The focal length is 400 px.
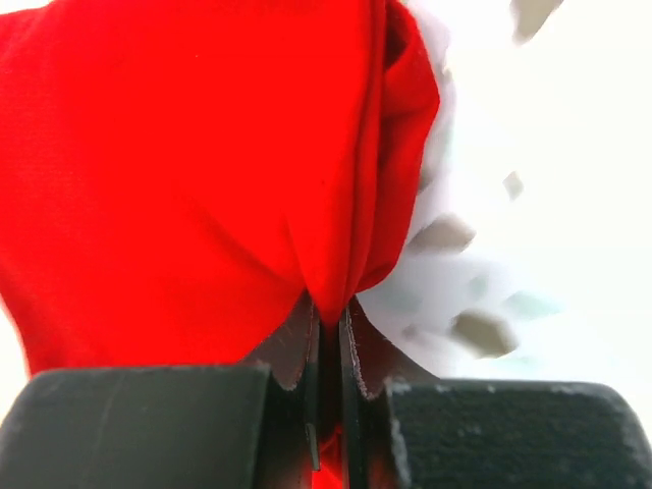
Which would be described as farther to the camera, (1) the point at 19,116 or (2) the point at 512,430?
(1) the point at 19,116

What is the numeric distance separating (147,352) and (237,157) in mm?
109

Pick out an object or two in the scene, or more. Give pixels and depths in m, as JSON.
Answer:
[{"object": "red t-shirt", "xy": [184, 173], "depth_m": 0.150}]

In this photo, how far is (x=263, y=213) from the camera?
0.140 meters

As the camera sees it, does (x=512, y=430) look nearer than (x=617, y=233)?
Yes

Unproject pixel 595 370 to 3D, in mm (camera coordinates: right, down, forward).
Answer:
(85, 39, 129)

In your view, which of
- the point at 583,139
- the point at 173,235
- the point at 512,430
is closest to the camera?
the point at 512,430

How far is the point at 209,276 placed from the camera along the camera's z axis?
0.161m

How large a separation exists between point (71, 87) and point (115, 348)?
120 millimetres

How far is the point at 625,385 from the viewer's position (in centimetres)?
12.7

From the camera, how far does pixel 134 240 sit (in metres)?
0.169

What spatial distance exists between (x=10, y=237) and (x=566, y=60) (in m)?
0.235

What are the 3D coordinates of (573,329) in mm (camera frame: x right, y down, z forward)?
(76, 25, 126)

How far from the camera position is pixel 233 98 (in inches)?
5.31

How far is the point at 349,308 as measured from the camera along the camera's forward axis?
12.0cm

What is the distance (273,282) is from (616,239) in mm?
111

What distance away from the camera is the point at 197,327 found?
0.172m

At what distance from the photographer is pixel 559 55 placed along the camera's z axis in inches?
3.98
